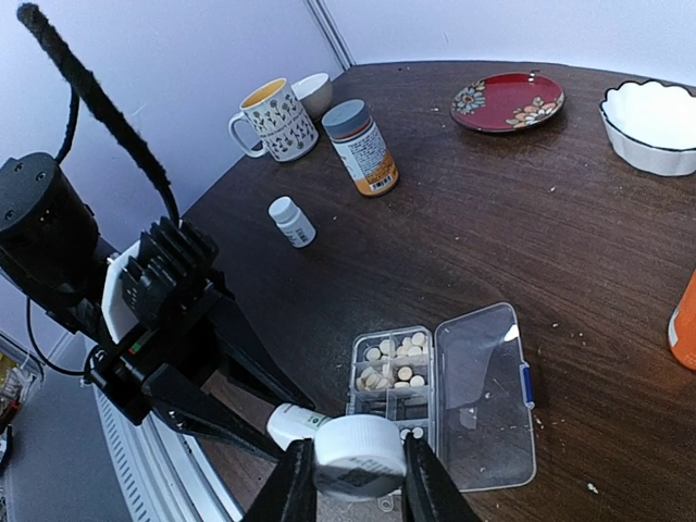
Distance to the camera of the cap @ x=349, y=114, compared with the pill box @ x=472, y=405: farther.
the depth move for the small white bottle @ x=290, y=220 to reach the pill box @ x=472, y=405, relative to the camera, is closer
direction to move the small white bottle to reach the pill box @ x=472, y=405, left or right: right
